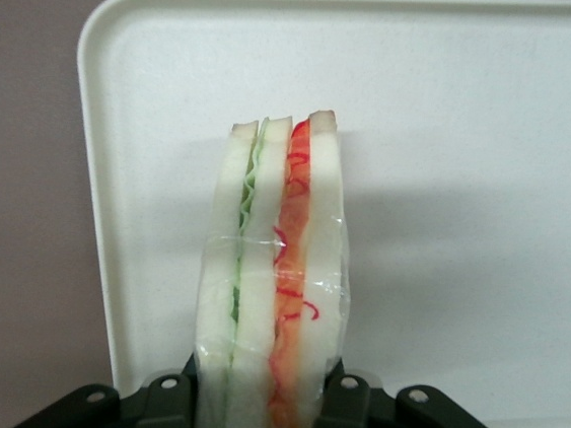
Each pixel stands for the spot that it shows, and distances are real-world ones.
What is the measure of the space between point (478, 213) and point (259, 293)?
157 mm

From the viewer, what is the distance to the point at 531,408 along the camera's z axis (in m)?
0.247

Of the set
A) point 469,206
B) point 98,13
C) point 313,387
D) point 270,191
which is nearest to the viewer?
point 313,387

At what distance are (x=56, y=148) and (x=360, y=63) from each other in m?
0.167

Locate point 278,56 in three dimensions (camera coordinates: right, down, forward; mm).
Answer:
(-3, -81, 205)

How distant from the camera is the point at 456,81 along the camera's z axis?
0.690ft

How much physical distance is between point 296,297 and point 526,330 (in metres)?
0.192

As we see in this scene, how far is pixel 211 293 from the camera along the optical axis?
0.418ft

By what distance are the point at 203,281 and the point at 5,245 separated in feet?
0.513

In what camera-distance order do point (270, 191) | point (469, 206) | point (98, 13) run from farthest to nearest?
point (469, 206) > point (98, 13) > point (270, 191)

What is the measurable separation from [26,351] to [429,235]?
9.60 inches

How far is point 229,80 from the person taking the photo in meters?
0.206

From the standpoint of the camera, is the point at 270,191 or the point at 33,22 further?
the point at 33,22

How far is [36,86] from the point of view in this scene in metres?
0.207

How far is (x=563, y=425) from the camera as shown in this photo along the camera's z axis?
0.250 metres

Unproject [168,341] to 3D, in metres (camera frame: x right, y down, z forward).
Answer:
(-0.068, 0.075, 0.230)

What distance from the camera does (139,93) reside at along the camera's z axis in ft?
0.676

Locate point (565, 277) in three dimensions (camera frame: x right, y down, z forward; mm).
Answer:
(172, 39, 232)

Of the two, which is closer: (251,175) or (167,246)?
(251,175)

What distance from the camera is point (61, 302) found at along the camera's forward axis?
22.8 centimetres

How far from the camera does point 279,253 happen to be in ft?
0.423

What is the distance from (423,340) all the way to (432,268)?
0.152 ft

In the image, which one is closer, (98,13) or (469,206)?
(98,13)
